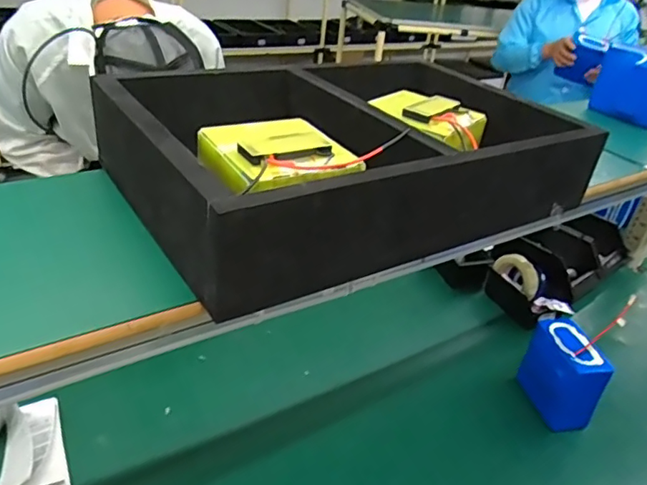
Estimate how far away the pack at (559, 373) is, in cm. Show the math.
Edge pixels: (583, 331), (540, 417)
True size ≈ 18.2 cm
Apparent size = √((583 − 540)² + (417 − 331)²) = 96 px
Focal length ≈ 540 px
Depth = focal length × true size / apparent size = 540 × 18.2 / 96 = 102.4 cm
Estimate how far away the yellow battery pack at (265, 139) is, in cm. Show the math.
Edge pixels: (200, 163), (345, 148)
True size ≈ 16.4 cm
Apparent size = √((345 − 200)² + (163 − 148)²) = 146 px
Depth = focal length × true size / apparent size = 540 × 16.4 / 146 = 60.7 cm
